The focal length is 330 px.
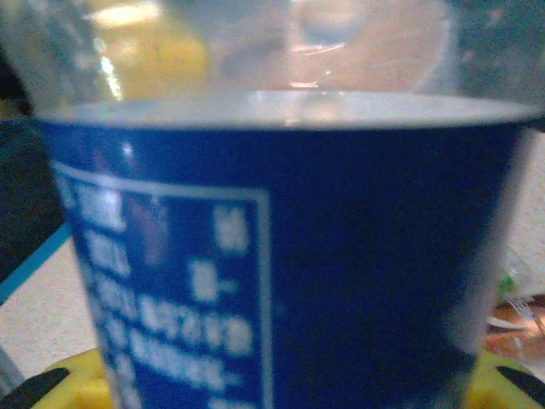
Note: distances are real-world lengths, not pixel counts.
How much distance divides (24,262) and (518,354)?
0.88 m

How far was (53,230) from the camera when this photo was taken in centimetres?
75.7

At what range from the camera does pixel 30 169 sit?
2.266 ft

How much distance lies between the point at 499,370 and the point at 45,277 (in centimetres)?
77.4

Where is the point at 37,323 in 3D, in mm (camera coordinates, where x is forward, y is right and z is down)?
(577, -414, 202)

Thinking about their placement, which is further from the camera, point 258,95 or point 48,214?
point 48,214

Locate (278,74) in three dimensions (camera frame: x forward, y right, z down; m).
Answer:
(0.181, 0.003, -0.072)

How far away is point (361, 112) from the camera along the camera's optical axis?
0.564 feet

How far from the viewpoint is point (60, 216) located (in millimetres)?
762

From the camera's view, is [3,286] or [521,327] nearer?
[521,327]

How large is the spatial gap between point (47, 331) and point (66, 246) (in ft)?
0.64

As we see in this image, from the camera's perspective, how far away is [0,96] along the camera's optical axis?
0.473ft

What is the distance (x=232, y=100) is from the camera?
0.18 m

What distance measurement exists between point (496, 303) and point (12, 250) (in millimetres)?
865

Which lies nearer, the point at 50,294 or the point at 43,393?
the point at 43,393

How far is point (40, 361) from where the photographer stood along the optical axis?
0.52 m

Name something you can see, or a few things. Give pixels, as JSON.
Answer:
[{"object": "plastic bottle", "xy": [281, 256]}]

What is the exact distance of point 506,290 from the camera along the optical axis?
34.4 centimetres
